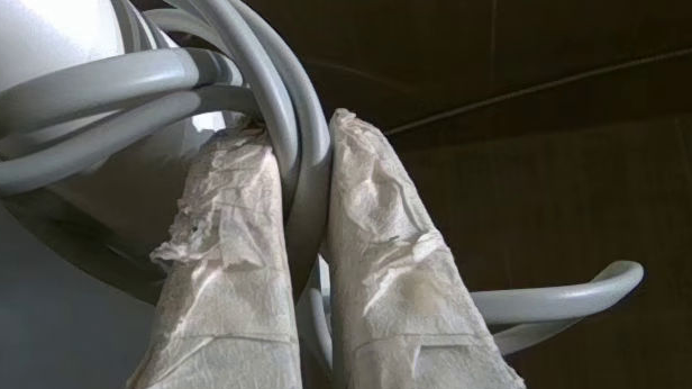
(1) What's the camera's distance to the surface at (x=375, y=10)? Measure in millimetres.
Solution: 798 mm.
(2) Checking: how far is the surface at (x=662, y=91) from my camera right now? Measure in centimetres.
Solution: 112.2 cm.
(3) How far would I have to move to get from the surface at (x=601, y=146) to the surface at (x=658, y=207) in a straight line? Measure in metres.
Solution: 0.125 m.
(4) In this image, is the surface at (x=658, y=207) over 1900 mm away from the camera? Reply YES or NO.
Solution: NO.
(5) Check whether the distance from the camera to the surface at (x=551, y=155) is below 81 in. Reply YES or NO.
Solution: YES.
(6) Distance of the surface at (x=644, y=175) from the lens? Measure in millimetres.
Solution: 1210 mm.
